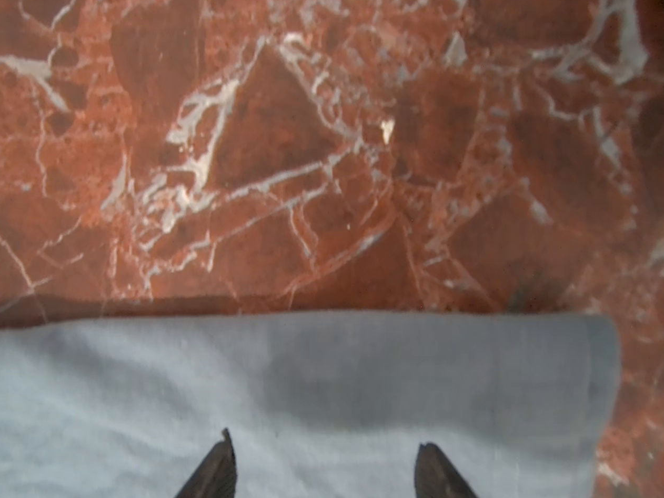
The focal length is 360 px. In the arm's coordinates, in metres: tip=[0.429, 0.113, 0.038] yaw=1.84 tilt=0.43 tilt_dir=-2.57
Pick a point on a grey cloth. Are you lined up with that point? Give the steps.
Grey cloth: at (16, 447)
Going straight down, the gripper lands at: (327, 414)
Gap right in the image: about -0.120 m
Gap up in the image: about -0.020 m
Image right, in the arm's axes = (cos(yaw), sin(yaw)) = (cos(1.84), sin(1.84)) = (-0.266, 0.964)
Image up, in the arm's axes = (-sin(yaw), cos(yaw)) = (-0.964, -0.266)
Move = gap right * image right + gap up * image up = -0.120 * (-0.266, 0.964) + (-0.020) * (-0.964, -0.266) = (0.051, -0.110) m
Goal = tip + move = (0.429, 0.113) + (0.051, -0.110) = (0.480, 0.003) m
Length of the move = sqrt(0.051^2 + (-0.110)^2) = 0.121 m
Lined up (within 0.02 m)? 0.121 >= 0.02, so no
